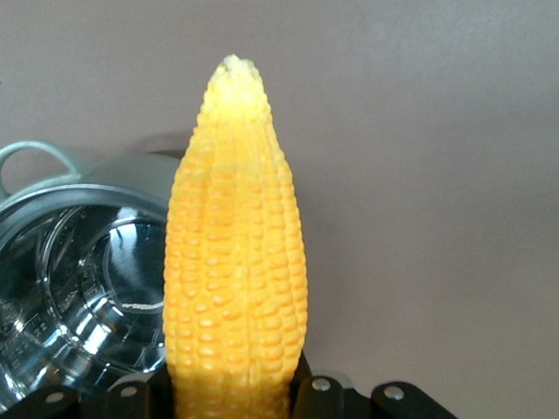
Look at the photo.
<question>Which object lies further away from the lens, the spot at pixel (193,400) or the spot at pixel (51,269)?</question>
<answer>The spot at pixel (51,269).</answer>
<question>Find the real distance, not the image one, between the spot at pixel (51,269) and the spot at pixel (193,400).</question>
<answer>32.1 cm.</answer>
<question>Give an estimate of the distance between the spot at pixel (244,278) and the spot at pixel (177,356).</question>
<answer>3.0 cm.</answer>
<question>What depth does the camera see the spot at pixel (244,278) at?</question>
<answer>11.3 cm.</answer>
